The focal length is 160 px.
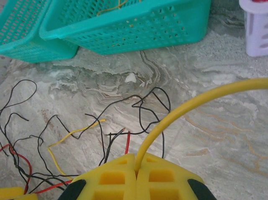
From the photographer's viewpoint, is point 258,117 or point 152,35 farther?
point 152,35

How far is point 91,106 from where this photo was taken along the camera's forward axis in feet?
0.937

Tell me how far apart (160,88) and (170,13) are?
0.099 metres

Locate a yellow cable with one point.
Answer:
(197,102)

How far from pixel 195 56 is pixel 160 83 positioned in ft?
0.198

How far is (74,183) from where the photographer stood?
0.203 feet

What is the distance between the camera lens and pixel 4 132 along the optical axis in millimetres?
408

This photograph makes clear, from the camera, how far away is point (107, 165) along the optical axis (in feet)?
0.251

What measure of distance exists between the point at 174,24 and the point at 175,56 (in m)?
0.061

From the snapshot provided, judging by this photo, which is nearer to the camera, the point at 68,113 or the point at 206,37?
the point at 206,37

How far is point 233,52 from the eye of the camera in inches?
7.81

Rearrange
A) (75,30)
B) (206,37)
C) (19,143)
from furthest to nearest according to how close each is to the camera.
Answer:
(19,143)
(206,37)
(75,30)

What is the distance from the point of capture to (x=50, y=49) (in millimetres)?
320

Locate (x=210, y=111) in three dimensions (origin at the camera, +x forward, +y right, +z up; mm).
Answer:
(188, 88, -13)

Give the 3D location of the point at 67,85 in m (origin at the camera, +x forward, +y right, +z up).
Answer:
(0.346, -0.142, 0.032)

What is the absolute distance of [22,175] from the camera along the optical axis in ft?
1.022

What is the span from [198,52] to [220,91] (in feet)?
0.634

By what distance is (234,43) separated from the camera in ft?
0.661
